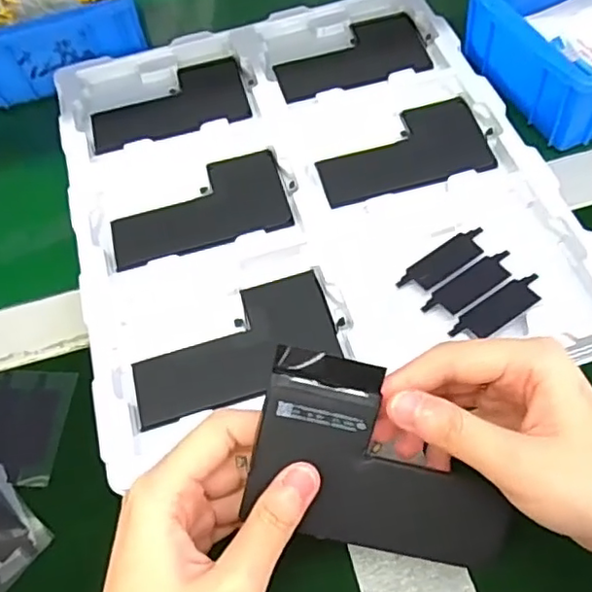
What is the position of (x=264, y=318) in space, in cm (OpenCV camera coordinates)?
(-1.7, 1.2, 32.6)

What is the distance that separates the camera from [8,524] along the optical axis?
0.304 meters

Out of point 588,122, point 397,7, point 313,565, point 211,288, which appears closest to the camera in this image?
point 313,565

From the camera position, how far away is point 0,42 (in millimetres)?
437

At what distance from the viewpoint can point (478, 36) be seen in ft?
1.413

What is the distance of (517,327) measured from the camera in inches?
12.13

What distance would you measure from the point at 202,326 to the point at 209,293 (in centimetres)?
2.0

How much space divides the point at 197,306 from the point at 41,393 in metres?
0.101

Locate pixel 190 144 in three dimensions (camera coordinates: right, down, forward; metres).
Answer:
(-0.069, -0.099, 0.403)

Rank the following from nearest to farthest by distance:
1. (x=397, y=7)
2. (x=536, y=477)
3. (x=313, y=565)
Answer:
(x=536, y=477) < (x=313, y=565) < (x=397, y=7)

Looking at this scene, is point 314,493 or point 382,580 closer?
point 314,493

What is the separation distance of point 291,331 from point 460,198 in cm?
13.0

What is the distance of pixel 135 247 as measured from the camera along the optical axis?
1.194ft

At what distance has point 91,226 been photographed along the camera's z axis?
1.207 feet

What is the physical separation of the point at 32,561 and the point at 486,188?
315 mm

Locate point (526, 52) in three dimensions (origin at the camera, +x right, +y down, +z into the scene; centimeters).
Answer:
(14.6, -15.5, 38.7)

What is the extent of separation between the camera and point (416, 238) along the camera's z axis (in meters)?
0.344

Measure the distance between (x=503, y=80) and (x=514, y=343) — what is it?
0.264 m

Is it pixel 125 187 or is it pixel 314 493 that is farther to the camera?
pixel 125 187

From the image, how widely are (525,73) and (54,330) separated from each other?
1.105ft

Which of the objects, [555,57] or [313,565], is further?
[555,57]

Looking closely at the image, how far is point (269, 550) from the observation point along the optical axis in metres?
0.215

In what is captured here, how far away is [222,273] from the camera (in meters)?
0.342
